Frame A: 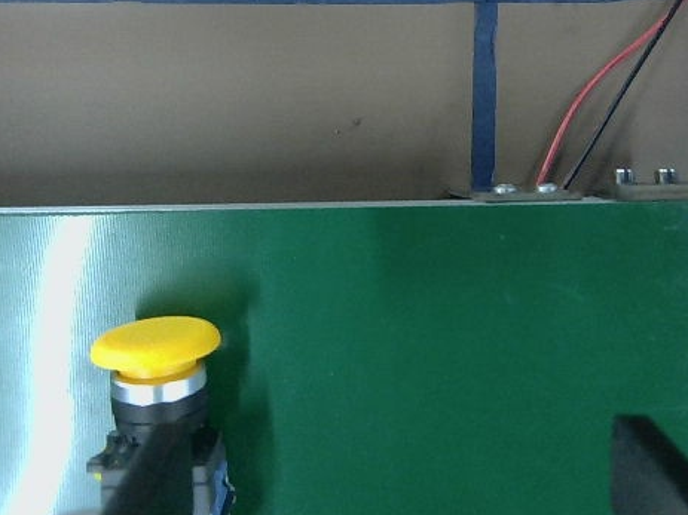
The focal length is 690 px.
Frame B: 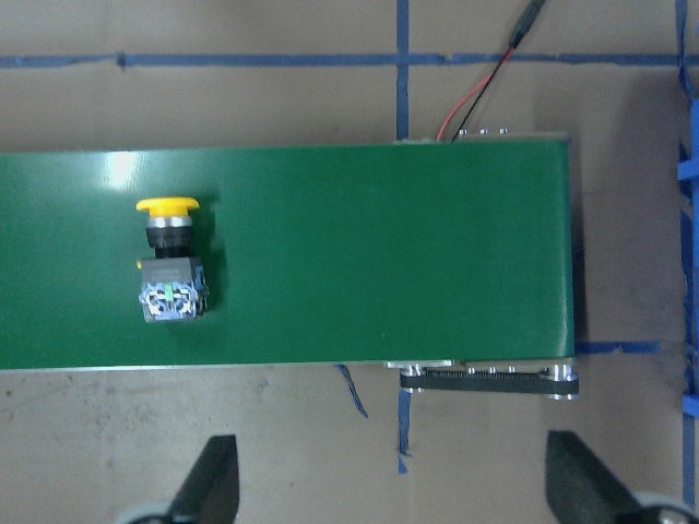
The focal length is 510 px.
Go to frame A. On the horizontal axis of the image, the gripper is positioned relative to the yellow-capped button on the right.
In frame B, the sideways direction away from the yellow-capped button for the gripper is right.
